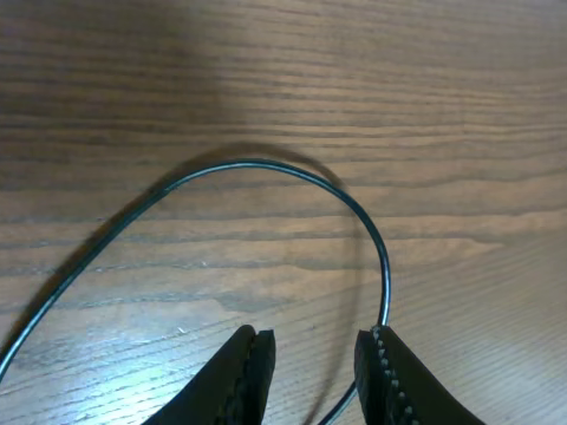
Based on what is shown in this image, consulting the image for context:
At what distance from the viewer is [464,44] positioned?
0.840 ft

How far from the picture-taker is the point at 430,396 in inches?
2.37

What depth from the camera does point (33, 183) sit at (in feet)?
0.516

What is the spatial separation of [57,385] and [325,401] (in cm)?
12.9

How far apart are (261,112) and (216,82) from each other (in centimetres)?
2.6

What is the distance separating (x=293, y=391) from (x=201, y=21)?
19.0 centimetres

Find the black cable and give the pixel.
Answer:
(255,163)

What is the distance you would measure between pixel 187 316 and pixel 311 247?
0.071m

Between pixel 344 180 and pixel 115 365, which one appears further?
pixel 344 180

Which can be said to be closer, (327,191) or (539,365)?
(327,191)

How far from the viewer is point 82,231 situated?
0.164m

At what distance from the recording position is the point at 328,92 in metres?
0.211

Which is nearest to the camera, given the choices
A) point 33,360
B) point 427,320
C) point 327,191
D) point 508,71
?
point 33,360

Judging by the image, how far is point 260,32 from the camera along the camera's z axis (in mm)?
196

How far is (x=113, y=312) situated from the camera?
0.552 ft

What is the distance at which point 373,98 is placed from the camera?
0.224m

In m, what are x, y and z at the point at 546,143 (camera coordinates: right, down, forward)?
(0.215, -0.057, 0.294)

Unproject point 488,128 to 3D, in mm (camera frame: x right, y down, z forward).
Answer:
(148, -61, 265)
